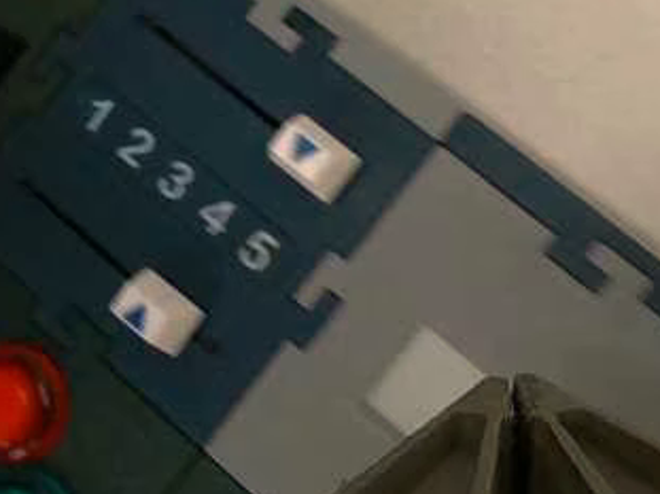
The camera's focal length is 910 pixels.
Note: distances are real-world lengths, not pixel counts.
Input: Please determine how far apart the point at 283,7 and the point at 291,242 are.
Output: Best guess: 6.2 cm.
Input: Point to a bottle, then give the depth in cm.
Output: I can't see the bottle here.
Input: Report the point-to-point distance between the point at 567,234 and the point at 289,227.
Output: 7.1 cm or so.
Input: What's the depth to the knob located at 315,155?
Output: The knob located at 315,155 sits about 21.8 cm away.
